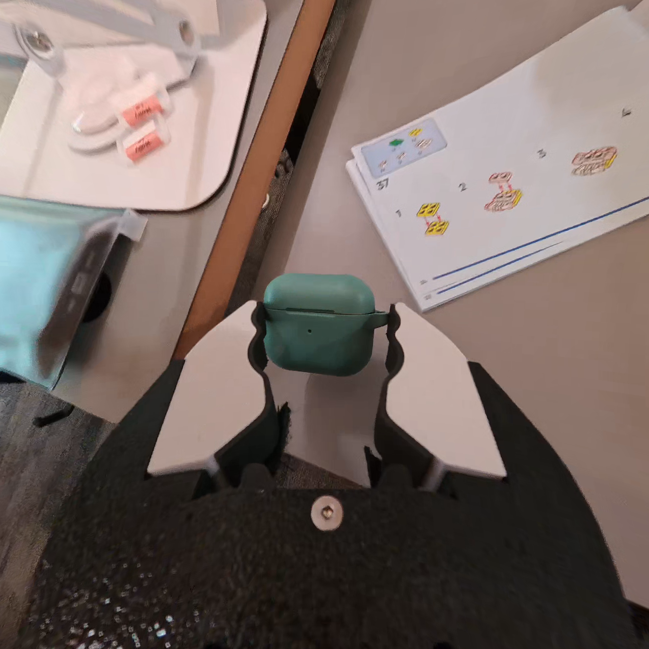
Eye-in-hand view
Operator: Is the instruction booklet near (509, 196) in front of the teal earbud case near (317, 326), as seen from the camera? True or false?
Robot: False
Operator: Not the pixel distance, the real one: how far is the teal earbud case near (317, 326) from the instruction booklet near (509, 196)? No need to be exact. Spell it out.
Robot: Fifteen centimetres
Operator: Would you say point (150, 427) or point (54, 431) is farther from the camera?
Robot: Point (54, 431)
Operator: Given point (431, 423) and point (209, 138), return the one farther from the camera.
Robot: Point (209, 138)
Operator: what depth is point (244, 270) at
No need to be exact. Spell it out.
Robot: Twenty-one centimetres
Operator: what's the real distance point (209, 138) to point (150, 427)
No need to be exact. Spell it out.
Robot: Eighteen centimetres
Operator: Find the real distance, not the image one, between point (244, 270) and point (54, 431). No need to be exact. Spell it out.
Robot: One hundred forty-one centimetres
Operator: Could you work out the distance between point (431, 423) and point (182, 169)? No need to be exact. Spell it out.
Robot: Twenty centimetres
